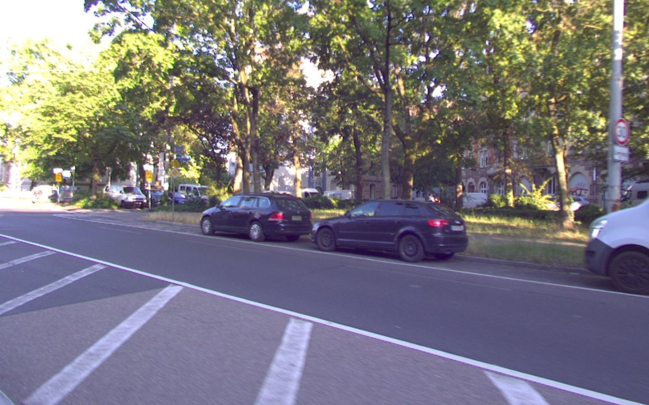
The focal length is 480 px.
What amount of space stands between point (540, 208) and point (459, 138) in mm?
6958

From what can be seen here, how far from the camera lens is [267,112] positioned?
26.1 metres

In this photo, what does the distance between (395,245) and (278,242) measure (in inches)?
171

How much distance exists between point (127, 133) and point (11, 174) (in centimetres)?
2841

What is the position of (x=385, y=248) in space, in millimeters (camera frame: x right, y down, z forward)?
(1453, 1059, 11581)

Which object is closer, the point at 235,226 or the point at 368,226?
the point at 368,226

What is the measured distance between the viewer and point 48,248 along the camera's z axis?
10.6m

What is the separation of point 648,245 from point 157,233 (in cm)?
1319

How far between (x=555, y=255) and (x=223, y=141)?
26.5 metres

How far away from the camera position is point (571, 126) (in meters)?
15.2

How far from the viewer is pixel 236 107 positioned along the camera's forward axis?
26.1m

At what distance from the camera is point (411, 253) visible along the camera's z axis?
36.0 feet

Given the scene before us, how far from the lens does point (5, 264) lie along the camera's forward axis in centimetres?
843

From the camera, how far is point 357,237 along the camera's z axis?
39.2 ft

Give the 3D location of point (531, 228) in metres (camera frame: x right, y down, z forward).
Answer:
(7.26, 0.87, 17.00)

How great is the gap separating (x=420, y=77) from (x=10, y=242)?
16.3 meters

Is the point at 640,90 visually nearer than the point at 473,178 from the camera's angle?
Yes

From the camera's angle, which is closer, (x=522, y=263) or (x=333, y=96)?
(x=522, y=263)

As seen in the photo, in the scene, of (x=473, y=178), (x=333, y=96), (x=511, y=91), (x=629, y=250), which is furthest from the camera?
(x=473, y=178)

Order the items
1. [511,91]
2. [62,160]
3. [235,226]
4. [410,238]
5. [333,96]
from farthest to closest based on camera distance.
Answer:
[62,160] > [333,96] > [511,91] > [235,226] > [410,238]

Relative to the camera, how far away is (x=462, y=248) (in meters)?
11.1

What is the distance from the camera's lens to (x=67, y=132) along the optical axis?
35.2 metres

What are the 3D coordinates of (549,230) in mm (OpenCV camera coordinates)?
(7223, 857, 15545)
